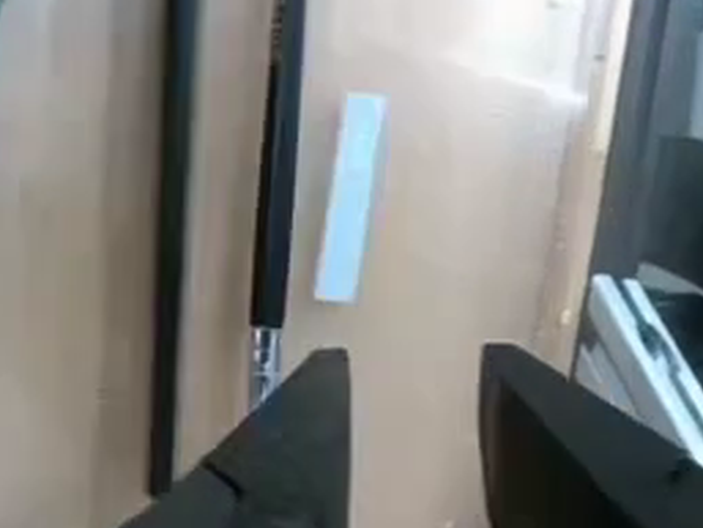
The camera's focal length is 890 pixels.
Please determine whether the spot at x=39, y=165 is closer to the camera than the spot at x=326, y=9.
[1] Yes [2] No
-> [1]
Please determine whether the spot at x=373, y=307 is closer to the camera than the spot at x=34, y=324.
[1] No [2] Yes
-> [1]
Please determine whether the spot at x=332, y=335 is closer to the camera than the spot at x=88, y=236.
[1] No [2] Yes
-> [1]
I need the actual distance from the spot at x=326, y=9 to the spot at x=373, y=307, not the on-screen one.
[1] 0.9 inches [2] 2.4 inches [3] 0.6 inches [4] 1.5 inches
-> [2]
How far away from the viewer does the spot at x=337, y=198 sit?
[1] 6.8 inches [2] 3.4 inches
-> [1]
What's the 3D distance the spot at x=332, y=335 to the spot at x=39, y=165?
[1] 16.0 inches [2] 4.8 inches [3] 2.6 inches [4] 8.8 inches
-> [3]
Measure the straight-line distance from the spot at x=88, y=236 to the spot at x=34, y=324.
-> 0.6 inches
